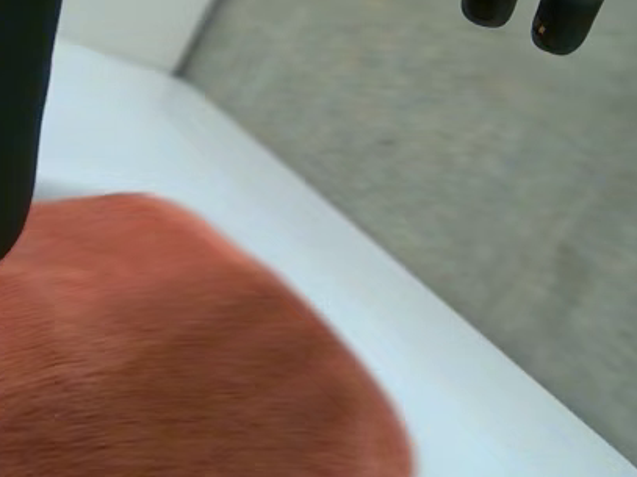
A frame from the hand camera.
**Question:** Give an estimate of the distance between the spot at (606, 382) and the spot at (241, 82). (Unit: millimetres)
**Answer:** The distance is about 567 millimetres.

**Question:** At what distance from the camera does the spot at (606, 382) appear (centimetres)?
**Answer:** Estimated at 57.4 centimetres.

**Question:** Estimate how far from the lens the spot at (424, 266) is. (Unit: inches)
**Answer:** The camera is 26.6 inches from the spot at (424, 266).

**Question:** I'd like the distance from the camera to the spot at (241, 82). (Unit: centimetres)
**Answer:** Depth: 83.6 centimetres.

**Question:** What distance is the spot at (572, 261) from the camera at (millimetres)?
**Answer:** 593 millimetres or so.

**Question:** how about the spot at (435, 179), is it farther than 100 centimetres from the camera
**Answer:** No.

